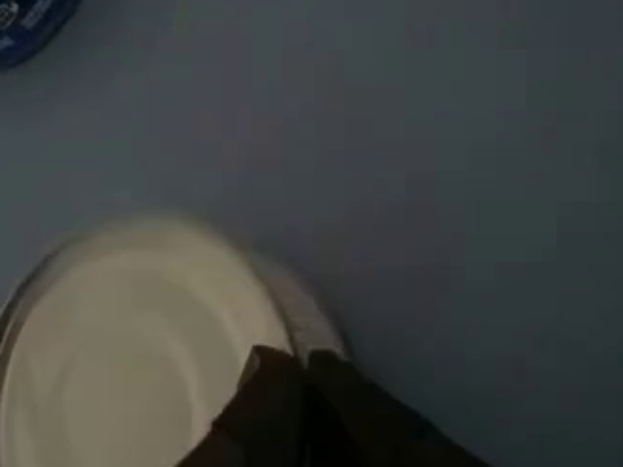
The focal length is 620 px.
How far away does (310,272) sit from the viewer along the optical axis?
0.468 feet

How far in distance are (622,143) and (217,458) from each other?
0.096m

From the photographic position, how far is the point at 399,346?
0.130m

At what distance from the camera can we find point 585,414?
112 millimetres

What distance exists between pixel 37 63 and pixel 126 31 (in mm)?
40

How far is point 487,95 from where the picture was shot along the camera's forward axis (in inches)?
5.26

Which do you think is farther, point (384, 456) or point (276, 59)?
point (276, 59)

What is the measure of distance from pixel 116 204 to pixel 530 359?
118 millimetres

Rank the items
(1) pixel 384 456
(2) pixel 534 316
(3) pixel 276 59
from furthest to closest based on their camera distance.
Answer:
(3) pixel 276 59
(2) pixel 534 316
(1) pixel 384 456

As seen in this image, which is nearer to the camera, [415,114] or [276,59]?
[415,114]

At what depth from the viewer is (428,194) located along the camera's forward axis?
0.441 feet

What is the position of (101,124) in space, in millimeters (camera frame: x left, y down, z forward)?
(64, -33, 185)

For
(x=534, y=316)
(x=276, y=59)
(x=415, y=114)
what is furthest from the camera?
(x=276, y=59)

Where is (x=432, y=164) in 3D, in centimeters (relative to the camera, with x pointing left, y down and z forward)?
(-2.5, -1.5, 13.6)

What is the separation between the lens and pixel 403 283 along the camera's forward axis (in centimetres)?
13.2

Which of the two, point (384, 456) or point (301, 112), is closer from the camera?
point (384, 456)

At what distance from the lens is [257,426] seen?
0.073 meters

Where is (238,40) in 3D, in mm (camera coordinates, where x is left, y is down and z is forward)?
(20, -51, 167)

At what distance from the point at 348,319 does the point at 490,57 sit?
2.48 inches

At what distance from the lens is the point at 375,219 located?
0.139m

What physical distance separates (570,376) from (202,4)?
134 mm

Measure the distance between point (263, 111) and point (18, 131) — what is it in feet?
0.319

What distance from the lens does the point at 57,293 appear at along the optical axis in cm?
13.4
